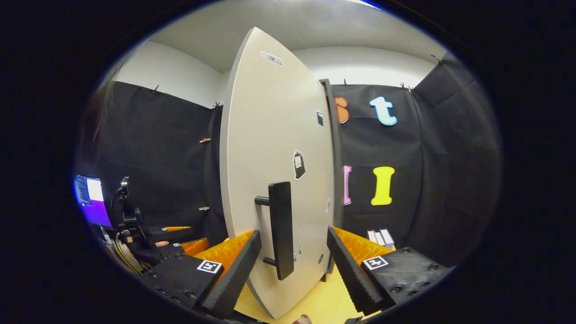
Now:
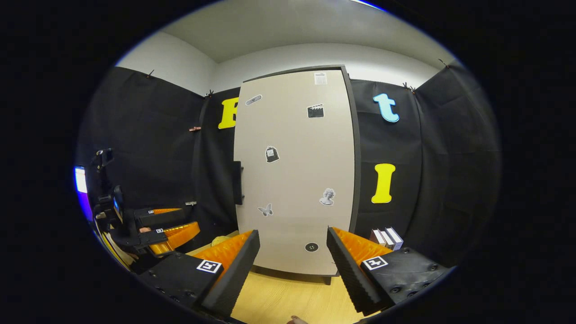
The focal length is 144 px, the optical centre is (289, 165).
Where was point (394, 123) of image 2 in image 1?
[392, 126]
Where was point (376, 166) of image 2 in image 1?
[374, 170]
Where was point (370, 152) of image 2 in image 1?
[368, 156]
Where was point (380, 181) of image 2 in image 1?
[379, 184]
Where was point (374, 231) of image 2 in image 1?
[369, 232]
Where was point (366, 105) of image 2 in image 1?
[362, 110]
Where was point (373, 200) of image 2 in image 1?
[373, 202]
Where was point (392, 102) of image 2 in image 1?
[389, 105]
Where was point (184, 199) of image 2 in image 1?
[197, 204]
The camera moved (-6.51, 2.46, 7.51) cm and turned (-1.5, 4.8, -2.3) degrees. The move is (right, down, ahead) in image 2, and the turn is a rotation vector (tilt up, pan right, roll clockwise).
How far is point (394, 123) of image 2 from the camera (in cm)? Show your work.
In image 1: (392, 126)
Lens distortion: too large to triangulate
Depth ~ 77.1 cm
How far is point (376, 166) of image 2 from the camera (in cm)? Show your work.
In image 1: (374, 170)
Lens distortion: too large to triangulate
Depth ~ 81.0 cm
